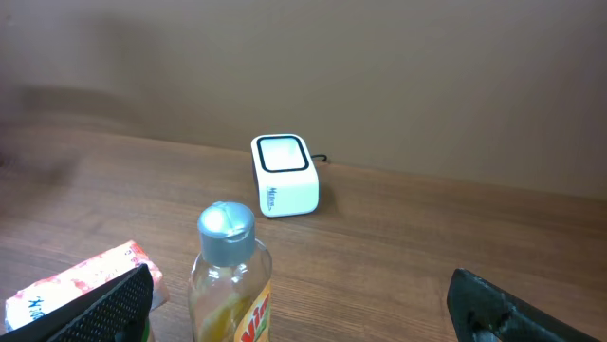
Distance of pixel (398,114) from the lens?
It's roughly 22 inches from the lens.
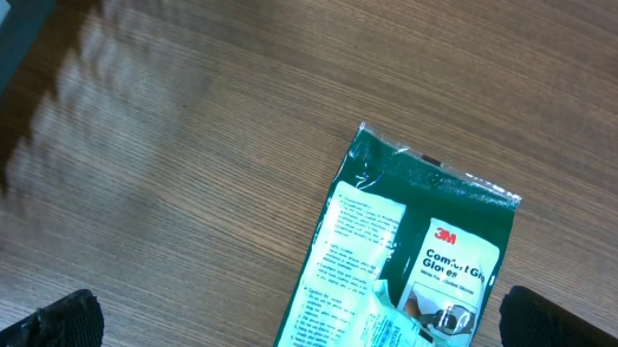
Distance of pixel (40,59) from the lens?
It's roughly 11 inches from the lens.
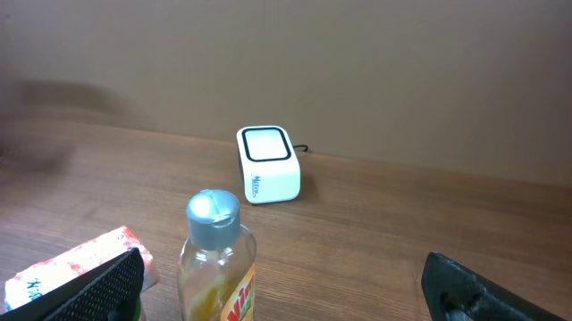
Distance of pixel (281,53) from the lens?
It's roughly 22 inches from the lens.
